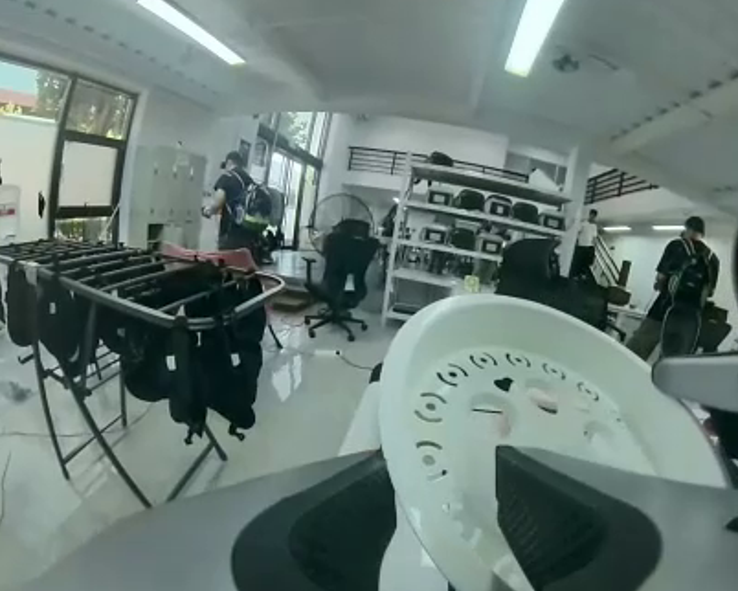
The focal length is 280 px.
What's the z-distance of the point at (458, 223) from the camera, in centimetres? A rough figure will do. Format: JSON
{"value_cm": 308}
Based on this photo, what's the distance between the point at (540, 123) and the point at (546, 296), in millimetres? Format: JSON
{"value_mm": 3228}
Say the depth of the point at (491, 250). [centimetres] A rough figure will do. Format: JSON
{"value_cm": 289}
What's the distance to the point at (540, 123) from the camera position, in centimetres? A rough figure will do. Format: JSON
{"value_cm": 272}
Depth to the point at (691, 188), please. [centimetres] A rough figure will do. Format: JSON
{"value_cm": 218}
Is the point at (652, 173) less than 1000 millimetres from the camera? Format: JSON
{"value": false}
